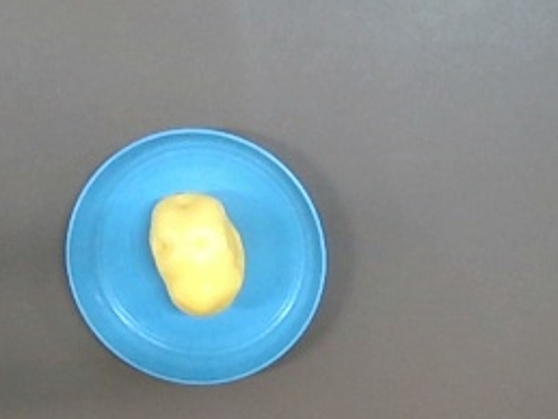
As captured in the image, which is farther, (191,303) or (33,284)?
(33,284)

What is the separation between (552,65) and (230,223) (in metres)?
0.261

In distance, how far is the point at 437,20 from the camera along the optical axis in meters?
0.612

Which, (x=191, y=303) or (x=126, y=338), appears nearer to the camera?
(x=191, y=303)

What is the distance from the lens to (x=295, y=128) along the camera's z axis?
63.1 cm

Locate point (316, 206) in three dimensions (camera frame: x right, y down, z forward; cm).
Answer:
(2.9, -0.2, 63.8)

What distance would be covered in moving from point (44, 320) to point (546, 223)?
39.8 centimetres

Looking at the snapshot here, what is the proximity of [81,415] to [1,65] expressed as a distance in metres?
0.283

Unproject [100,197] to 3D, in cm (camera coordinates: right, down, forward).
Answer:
(-13.4, -0.8, 63.4)

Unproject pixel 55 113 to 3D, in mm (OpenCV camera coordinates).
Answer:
(-169, -72, 642)

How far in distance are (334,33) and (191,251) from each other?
0.625ft

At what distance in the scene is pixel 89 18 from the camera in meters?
0.630

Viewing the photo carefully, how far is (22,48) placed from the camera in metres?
0.637

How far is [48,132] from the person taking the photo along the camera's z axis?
2.114ft

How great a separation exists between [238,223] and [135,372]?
0.151m

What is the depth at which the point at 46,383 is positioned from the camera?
0.675 metres

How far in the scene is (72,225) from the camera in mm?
632

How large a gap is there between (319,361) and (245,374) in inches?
2.41

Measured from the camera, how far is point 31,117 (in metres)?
0.644

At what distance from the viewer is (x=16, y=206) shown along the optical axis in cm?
65.5

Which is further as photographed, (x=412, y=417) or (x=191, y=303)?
(x=412, y=417)
